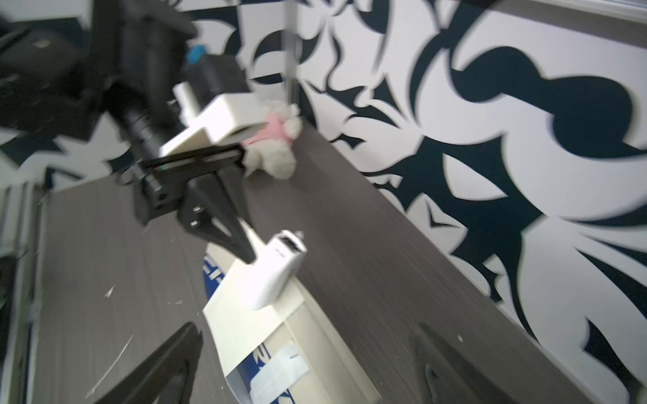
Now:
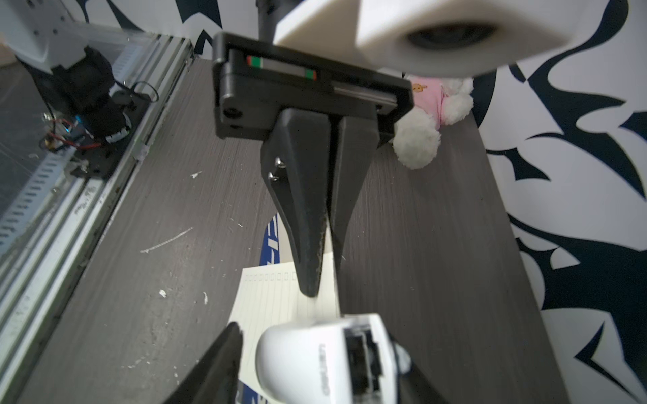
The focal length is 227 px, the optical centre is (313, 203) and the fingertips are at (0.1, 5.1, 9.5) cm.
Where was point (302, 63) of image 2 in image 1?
[184, 157]
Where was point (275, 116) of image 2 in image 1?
[183, 188]
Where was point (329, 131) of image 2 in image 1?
[215, 179]
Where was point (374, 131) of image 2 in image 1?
[236, 169]
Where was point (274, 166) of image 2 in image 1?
[195, 214]
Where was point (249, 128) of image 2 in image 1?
[170, 202]
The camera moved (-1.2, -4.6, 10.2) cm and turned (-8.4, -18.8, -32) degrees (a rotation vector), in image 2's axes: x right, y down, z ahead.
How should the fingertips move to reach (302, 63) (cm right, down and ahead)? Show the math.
Same point in image 1: (184, 157)
Lens distortion: small, but non-square pixels can throw off triangulation
Depth: about 10.0 cm
Right of the camera: about -0.5 cm
Down from the camera: about -5.7 cm
Offset = (right, down, depth) - fingertips = (-0.5, -5.7, 10.0) - (0.1, 5.1, 9.5) = (-0.6, -10.8, 0.5) cm
Would the fingertips close on that exact spot? no
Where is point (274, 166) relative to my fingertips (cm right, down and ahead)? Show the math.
Same point in image 1: (195, 214)
Lens distortion: small, but non-square pixels can throw off triangulation
Depth: about 12.3 cm
Right of the camera: about -2.1 cm
Down from the camera: about -1.8 cm
Offset = (right, down, depth) - fingertips = (-2.1, -1.8, 12.3) - (0.1, 5.1, 9.5) = (-2.2, -6.9, 2.8) cm
Would the fingertips close on that exact spot? no
